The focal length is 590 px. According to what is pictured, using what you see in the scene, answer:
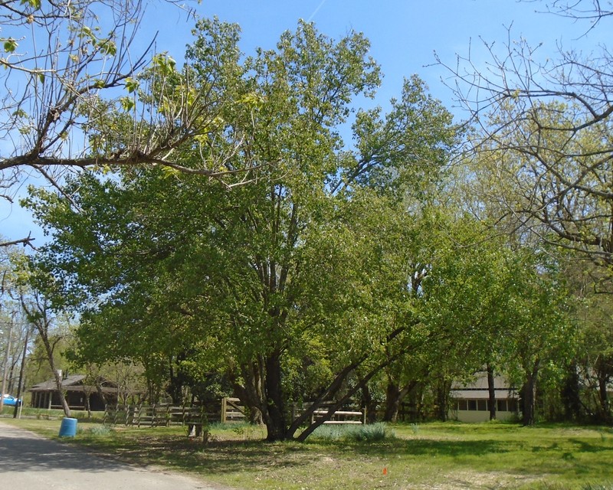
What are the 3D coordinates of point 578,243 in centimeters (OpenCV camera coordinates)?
(705, -3, 1520)

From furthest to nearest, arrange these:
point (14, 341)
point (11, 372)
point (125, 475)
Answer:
point (11, 372)
point (14, 341)
point (125, 475)

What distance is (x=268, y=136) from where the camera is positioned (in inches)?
686

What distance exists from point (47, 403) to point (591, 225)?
237ft

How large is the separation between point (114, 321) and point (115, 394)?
50.7 metres

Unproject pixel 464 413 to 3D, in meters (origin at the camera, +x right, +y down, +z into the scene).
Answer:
(14.04, 14.99, 52.12)

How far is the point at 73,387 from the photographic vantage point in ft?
211

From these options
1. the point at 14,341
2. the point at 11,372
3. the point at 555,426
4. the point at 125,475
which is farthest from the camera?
the point at 11,372

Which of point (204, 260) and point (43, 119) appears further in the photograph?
point (204, 260)

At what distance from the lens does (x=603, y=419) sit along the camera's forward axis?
107 ft

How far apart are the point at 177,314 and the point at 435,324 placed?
8.08 metres

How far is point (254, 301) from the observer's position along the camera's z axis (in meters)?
17.9

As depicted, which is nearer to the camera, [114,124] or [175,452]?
[114,124]

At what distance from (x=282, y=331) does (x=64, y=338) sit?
34.9 m

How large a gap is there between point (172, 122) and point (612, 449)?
17.6m

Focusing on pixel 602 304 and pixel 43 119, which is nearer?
pixel 43 119

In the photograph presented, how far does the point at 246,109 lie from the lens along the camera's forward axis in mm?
10414

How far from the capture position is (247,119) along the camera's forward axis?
1462cm

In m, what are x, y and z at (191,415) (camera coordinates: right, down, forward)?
(-5.11, 7.61, 26.23)

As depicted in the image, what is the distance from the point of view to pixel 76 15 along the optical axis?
22.6ft

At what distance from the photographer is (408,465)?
14516mm

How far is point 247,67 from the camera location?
18.6 m

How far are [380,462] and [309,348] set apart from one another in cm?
459
